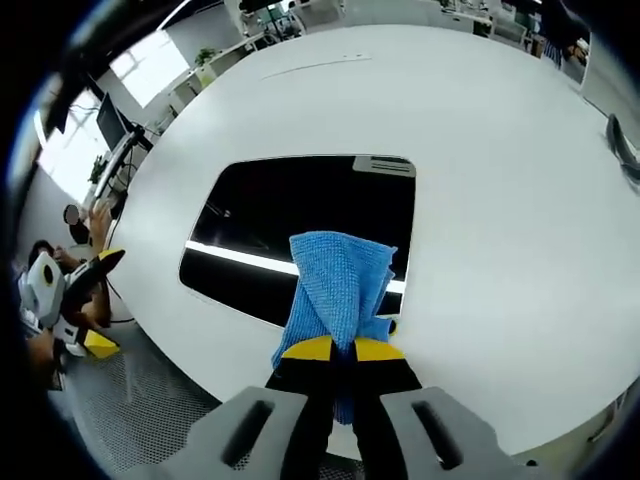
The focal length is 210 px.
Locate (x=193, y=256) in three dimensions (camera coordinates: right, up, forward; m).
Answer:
(-0.150, -0.015, 0.194)

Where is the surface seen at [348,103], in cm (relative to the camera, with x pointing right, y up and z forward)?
(2.4, 18.9, 24.1)

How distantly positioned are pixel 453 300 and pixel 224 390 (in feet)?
0.666

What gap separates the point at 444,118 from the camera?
194 mm

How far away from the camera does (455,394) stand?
99mm

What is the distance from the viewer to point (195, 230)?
21.0 centimetres

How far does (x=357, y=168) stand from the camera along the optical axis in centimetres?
18.1

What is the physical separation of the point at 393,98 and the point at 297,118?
13.5cm

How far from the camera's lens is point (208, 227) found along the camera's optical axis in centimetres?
20.4

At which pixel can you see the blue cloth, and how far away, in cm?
(338, 285), 10.9 cm

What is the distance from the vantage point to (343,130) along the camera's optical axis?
0.217 m

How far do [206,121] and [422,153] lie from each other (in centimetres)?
46.4

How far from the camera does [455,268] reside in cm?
13.4

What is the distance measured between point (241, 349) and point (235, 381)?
1.26 inches

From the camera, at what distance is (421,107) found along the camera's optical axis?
20.9 cm

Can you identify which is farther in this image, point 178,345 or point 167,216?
point 167,216

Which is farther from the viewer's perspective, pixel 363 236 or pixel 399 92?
pixel 399 92

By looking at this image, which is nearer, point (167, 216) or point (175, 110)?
point (167, 216)
